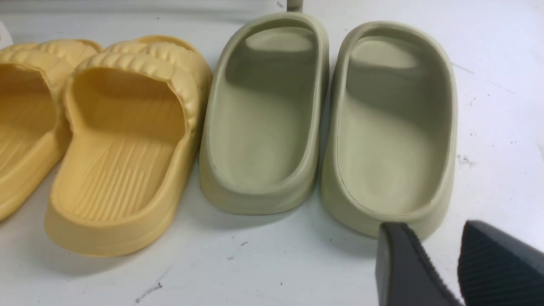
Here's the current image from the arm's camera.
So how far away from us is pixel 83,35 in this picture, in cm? ~53.8 cm
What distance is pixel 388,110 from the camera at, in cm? ~37.2 cm
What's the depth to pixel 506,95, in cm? ~42.8 cm
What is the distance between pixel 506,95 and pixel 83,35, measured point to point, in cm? ~54.4 cm
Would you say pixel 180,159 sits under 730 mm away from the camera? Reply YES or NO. YES
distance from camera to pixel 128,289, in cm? ~29.5 cm
